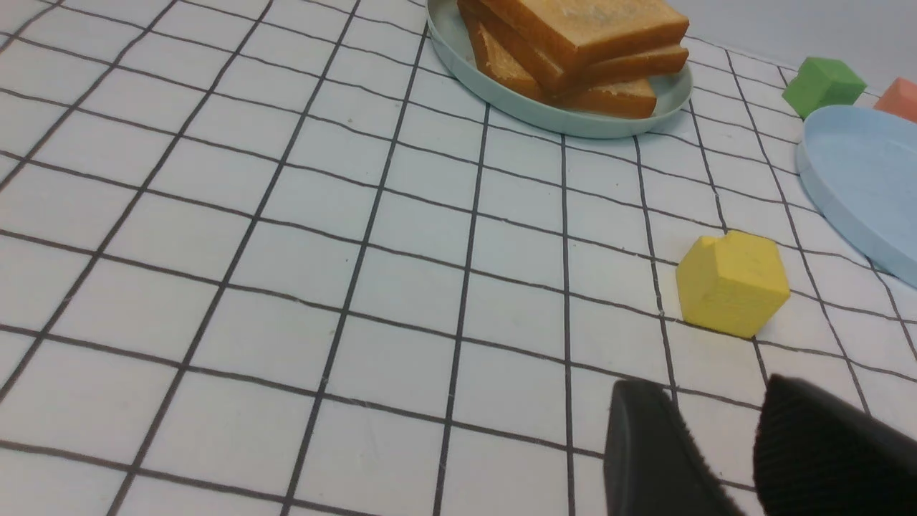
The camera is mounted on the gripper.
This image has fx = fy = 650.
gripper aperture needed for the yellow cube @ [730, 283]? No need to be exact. About 5 cm
